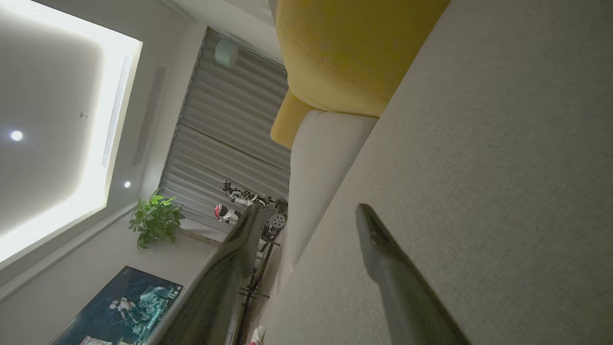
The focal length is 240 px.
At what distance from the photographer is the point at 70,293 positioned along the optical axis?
2.24 metres

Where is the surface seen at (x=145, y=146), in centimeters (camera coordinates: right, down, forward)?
(-252.4, -70.8, 365.0)

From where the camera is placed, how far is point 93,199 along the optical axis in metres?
2.99

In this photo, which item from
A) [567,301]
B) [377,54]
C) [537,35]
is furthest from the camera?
[377,54]

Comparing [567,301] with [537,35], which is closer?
[567,301]

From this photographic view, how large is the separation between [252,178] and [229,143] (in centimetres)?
67.9

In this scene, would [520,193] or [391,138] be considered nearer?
[520,193]

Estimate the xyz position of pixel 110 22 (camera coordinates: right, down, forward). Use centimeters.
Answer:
(-184.9, -159.3, 211.2)

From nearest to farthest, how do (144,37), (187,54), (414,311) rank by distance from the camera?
(414,311), (144,37), (187,54)

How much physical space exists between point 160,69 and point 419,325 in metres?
4.09

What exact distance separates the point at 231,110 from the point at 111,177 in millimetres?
1831

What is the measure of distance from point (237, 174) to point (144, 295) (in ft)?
6.86

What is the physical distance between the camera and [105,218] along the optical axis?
10.818 ft

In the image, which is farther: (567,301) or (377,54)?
(377,54)

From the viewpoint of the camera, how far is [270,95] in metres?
3.55

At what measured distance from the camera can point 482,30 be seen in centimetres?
26.4

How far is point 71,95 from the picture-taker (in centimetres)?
209.8

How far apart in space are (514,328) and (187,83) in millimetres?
4134

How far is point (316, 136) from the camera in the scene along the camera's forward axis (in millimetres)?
1233

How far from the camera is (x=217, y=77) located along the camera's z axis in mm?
3454

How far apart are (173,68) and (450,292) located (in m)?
4.20

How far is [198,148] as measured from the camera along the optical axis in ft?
12.41

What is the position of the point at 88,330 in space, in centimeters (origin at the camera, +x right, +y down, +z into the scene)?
(-194.9, 124.2, 200.2)
